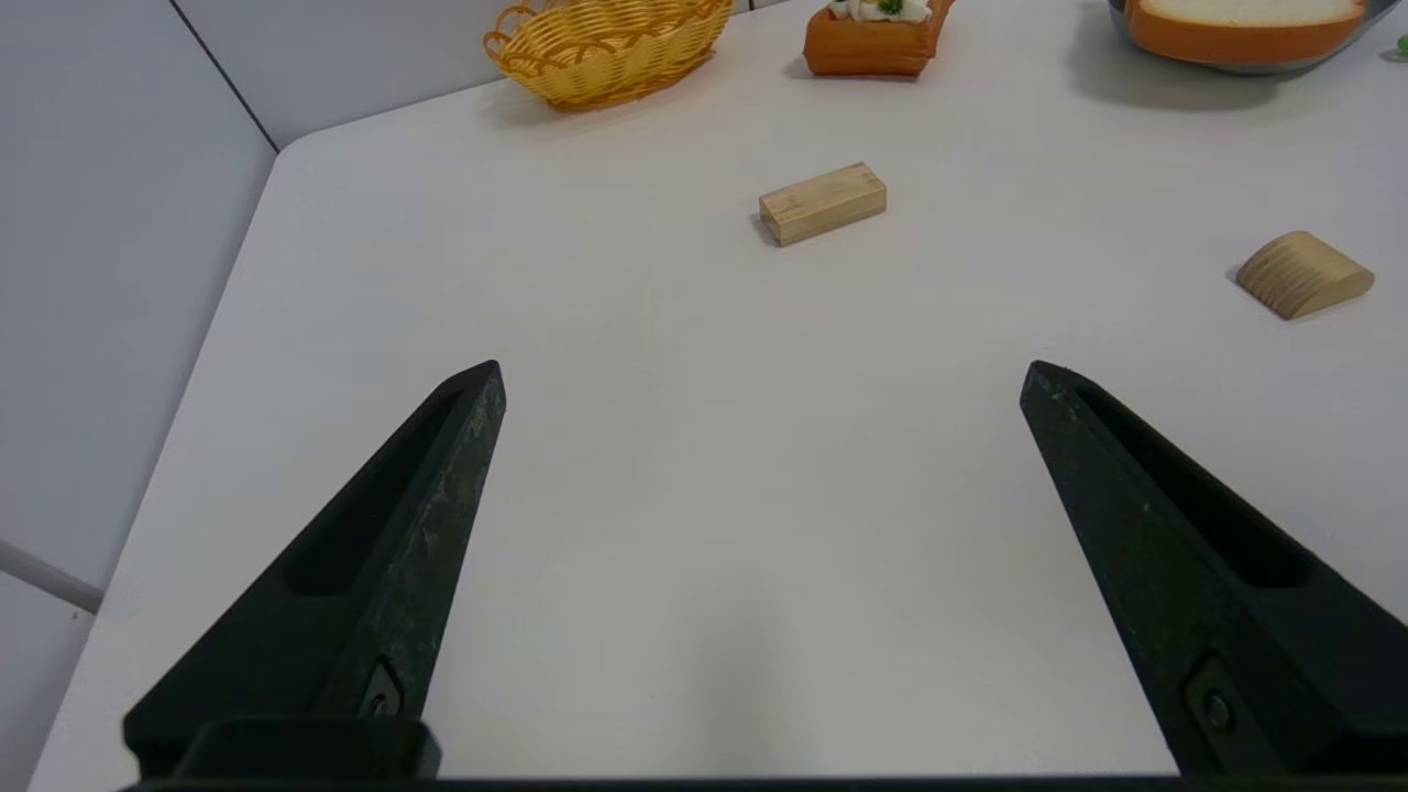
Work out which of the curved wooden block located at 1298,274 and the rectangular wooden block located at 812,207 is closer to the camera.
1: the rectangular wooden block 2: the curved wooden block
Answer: 2
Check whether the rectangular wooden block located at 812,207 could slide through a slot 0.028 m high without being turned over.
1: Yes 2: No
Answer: 1
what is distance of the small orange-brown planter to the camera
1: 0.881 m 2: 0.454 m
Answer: 2
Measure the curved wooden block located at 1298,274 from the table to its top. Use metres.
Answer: 0.017 m.
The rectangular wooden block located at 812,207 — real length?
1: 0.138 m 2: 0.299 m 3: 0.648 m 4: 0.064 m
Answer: 4
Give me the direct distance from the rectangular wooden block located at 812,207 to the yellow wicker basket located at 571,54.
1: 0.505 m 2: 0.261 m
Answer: 2
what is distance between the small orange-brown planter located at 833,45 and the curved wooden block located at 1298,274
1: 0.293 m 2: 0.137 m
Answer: 1
